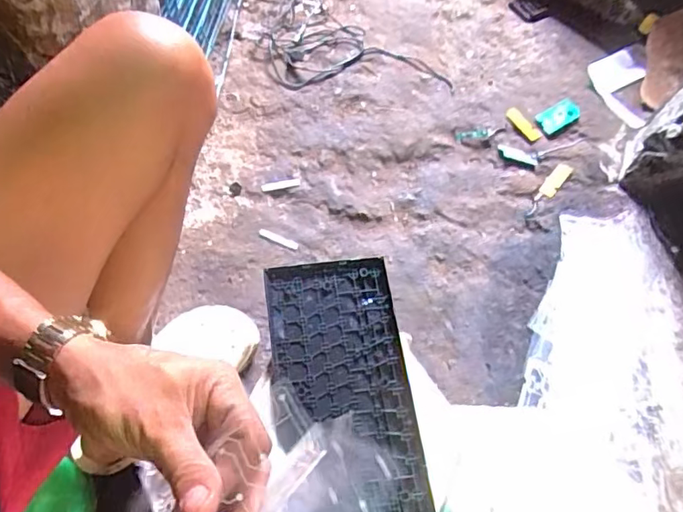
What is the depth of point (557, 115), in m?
0.936
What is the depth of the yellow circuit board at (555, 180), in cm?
89.9
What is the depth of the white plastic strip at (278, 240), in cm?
81.0
